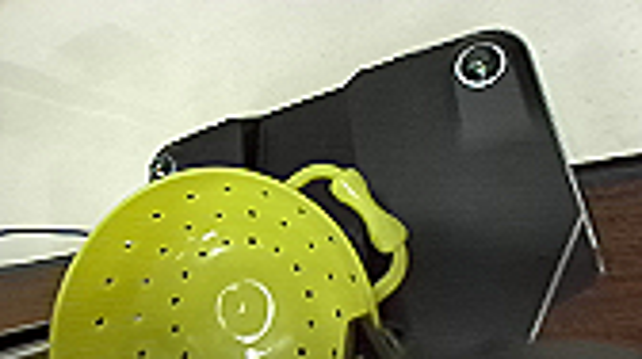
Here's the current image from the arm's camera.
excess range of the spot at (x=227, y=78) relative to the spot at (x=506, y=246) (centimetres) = 53.9
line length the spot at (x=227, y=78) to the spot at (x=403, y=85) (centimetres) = 58.6
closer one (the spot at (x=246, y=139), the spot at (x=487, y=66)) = spot at (x=487, y=66)
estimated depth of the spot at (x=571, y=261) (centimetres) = 33.2
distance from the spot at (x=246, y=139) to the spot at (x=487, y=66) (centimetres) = 37.5
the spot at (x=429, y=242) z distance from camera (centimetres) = 39.5
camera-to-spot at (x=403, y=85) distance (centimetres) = 44.9
